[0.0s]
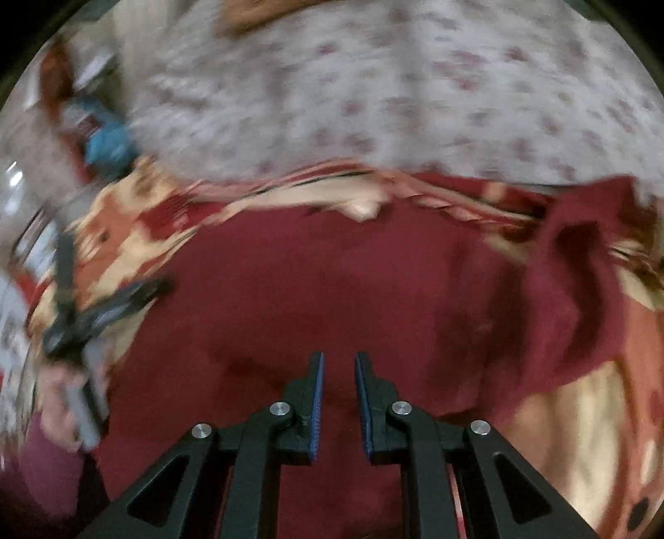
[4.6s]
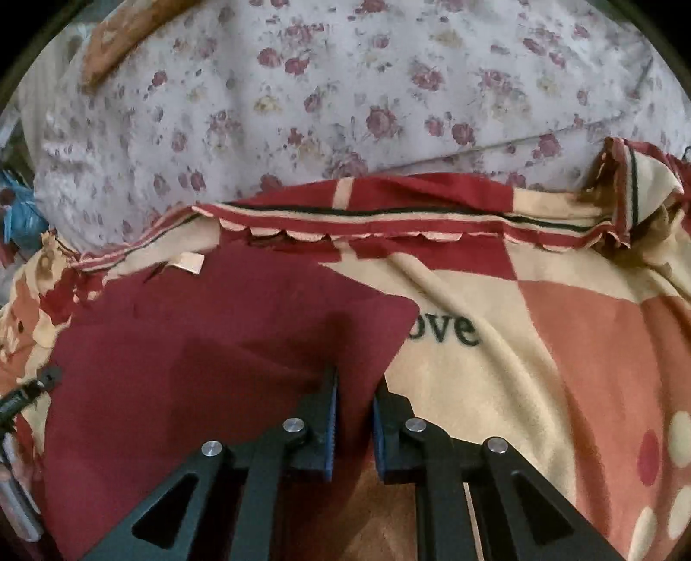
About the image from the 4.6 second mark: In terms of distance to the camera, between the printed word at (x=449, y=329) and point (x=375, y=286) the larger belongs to point (x=375, y=286).
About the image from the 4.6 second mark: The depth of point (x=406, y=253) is 17.3 centimetres.
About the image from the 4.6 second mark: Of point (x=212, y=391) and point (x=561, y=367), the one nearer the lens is point (x=561, y=367).
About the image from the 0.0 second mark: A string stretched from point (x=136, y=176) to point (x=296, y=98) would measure 46.3 centimetres.
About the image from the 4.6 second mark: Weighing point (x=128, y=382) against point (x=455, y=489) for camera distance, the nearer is point (x=455, y=489).
